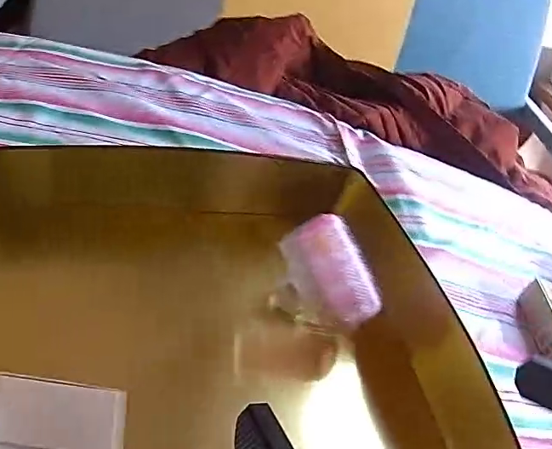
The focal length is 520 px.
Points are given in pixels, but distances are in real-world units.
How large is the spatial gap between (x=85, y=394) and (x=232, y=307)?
0.146 metres

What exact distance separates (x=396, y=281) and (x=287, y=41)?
42.9 centimetres

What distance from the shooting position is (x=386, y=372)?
321 mm

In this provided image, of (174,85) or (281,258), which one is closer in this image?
(281,258)

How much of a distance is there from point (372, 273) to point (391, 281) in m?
0.021

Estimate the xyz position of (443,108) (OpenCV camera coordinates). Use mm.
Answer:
(251, -166, 724)

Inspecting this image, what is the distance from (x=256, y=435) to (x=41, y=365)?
0.180 m

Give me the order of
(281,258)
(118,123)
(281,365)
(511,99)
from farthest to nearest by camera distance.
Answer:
(511,99) > (118,123) > (281,258) > (281,365)

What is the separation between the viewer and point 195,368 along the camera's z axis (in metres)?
0.273

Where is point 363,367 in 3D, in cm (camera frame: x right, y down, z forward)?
(5.8, 8.6, 31.8)

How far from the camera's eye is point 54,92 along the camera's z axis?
0.437 m

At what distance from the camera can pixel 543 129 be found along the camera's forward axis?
3.627ft

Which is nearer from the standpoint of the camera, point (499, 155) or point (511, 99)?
point (499, 155)

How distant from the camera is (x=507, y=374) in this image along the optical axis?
0.368 metres

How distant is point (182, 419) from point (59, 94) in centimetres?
32.2

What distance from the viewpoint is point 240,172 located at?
35.8 cm

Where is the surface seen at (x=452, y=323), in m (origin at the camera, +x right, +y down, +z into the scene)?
(0.110, 0.055, 0.302)

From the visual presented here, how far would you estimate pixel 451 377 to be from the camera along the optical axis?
29.9 centimetres

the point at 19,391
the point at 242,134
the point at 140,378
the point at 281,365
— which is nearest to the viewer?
the point at 19,391

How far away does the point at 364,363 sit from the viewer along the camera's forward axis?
0.320 m

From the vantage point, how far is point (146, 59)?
62.0cm

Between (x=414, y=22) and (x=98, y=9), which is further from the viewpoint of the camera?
(x=414, y=22)

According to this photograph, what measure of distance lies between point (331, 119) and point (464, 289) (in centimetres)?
23.8
